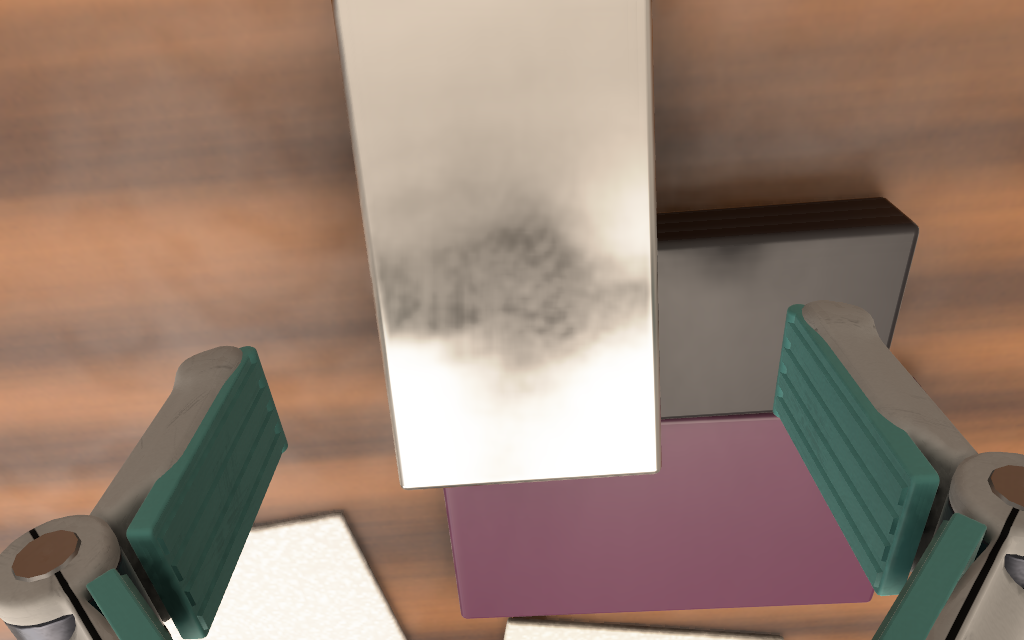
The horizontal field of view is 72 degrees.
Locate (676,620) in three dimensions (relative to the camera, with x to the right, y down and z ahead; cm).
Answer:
(5.8, 10.6, 25.1)

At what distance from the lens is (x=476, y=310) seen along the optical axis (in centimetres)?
14.9

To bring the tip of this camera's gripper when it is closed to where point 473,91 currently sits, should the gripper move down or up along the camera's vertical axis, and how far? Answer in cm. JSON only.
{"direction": "up", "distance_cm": 5.4}

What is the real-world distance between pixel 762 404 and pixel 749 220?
4.7cm

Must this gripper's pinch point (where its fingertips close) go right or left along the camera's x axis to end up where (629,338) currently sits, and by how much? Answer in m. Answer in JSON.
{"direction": "right", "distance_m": 0.023}

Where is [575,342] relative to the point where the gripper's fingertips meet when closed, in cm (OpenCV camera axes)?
(1.1, -0.6, 1.5)

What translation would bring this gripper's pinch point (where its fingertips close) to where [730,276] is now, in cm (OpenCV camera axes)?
(4.6, -2.0, 2.1)

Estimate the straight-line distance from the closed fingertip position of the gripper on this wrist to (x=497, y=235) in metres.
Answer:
0.029

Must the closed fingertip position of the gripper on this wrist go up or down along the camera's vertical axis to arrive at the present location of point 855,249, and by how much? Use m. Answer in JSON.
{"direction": "up", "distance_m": 0.026}

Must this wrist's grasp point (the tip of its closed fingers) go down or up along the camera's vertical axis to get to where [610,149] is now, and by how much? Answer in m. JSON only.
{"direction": "up", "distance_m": 0.044}

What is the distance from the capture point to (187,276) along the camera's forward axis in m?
0.176

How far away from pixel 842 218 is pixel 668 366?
0.050 m

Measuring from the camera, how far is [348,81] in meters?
0.136

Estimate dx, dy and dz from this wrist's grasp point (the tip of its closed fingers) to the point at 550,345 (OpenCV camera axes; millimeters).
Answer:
(6, -5, 15)

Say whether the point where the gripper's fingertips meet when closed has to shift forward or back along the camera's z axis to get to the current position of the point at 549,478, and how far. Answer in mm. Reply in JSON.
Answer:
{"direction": "forward", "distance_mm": 24}

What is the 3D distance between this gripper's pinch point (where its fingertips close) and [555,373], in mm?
18

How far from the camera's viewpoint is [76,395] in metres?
0.195

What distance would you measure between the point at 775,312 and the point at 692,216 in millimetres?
29

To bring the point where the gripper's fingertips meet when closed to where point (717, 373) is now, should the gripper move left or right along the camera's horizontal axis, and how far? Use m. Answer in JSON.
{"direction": "right", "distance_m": 0.047}

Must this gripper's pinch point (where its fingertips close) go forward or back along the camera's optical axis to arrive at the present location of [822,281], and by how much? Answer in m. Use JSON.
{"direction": "forward", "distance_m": 0.022}
